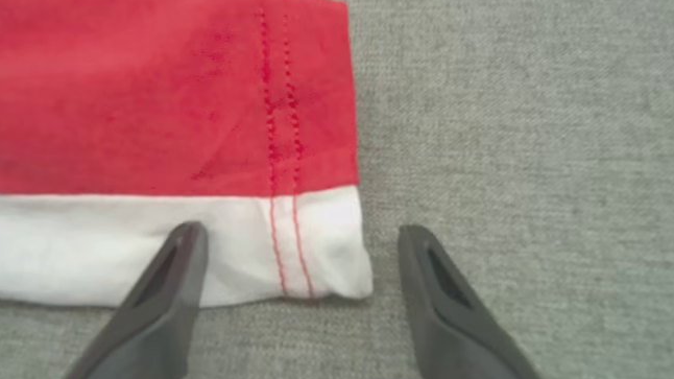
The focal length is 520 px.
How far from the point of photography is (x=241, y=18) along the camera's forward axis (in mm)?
108

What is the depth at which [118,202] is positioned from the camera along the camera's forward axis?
10.5 centimetres

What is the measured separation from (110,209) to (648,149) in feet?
0.38

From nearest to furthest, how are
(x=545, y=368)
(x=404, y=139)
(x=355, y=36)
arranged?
(x=545, y=368) → (x=404, y=139) → (x=355, y=36)

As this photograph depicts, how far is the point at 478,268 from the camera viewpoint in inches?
4.13

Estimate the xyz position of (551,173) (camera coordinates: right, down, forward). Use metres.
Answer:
(0.046, -0.003, 0.116)

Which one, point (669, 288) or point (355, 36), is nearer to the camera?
point (669, 288)

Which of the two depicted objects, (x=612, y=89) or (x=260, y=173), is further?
(x=612, y=89)

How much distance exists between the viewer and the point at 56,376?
0.10 m

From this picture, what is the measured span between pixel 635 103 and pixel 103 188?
122 mm

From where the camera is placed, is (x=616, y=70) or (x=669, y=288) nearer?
(x=669, y=288)

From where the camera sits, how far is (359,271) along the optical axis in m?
0.10

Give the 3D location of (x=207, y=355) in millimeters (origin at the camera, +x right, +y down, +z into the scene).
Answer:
(-25, 32, 97)

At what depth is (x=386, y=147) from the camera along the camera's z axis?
4.79 inches

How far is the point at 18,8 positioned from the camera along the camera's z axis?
0.12 metres

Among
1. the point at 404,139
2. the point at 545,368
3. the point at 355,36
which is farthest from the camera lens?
the point at 355,36

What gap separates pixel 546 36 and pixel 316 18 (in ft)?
0.22

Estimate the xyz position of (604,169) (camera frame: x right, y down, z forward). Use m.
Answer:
(0.057, -0.004, 0.116)

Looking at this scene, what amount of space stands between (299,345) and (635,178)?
3.10 inches

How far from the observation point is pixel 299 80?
0.11m

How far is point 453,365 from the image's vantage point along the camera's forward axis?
7.8 cm

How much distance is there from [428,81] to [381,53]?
0.62 inches

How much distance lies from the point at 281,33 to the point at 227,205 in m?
0.04
